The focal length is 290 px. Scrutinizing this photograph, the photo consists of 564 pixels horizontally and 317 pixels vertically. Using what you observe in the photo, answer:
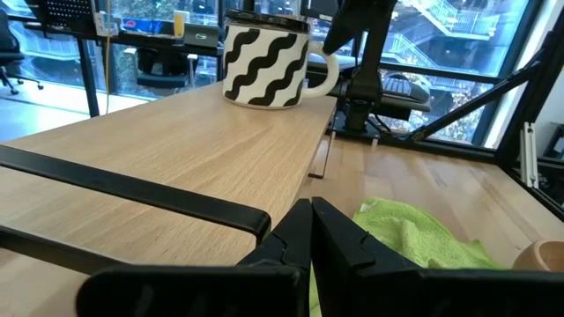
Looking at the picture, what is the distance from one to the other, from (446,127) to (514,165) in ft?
0.575

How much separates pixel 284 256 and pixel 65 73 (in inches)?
150.79

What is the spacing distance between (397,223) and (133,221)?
0.327 meters

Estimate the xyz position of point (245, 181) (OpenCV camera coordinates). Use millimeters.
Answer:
(-24, 13, 177)

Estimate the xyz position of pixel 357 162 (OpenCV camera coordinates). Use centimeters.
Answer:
(15.7, 0.2, 61.3)

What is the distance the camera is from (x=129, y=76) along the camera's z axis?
8.881 ft

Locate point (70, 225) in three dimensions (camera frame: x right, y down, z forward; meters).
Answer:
(-0.088, 0.026, 0.116)

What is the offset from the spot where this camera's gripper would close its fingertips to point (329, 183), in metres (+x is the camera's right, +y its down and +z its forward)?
(0.069, 0.020, 0.395)

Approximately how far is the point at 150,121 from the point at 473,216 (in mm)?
493

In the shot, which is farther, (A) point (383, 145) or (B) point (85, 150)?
(A) point (383, 145)

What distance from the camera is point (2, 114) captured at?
2.288m

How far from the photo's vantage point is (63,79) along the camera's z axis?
2.998 meters

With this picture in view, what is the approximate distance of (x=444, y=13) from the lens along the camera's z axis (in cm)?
231.9

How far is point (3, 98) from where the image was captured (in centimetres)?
265.2

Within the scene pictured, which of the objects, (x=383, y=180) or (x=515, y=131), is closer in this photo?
(x=383, y=180)

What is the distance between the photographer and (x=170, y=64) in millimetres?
2301

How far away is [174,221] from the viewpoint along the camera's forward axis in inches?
4.87

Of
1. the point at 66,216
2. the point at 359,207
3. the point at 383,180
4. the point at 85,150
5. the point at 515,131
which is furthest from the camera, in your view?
the point at 515,131

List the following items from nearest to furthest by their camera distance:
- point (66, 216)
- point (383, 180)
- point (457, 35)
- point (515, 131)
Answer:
point (66, 216) < point (383, 180) < point (515, 131) < point (457, 35)

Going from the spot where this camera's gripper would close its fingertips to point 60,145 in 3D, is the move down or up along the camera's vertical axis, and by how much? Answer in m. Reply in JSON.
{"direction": "up", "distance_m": 0.030}

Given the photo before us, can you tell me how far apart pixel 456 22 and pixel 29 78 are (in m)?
4.071

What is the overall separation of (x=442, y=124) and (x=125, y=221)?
2.412 ft

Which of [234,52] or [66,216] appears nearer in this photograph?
[66,216]

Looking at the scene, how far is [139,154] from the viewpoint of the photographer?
0.650 feet

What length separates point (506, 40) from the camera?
2.324m

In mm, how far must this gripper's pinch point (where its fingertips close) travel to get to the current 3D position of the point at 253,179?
78

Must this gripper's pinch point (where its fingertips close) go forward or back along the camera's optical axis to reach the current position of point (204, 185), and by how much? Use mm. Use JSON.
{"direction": "forward", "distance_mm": 59}
